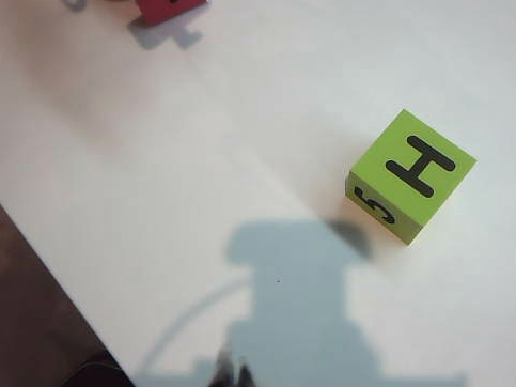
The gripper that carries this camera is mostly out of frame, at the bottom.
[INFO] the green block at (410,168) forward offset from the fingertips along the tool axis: 7.1 inches
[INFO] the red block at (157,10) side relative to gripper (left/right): Left
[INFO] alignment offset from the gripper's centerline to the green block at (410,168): Right by 3.1 inches and down by 2.1 inches
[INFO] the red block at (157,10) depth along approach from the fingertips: 12.4 inches
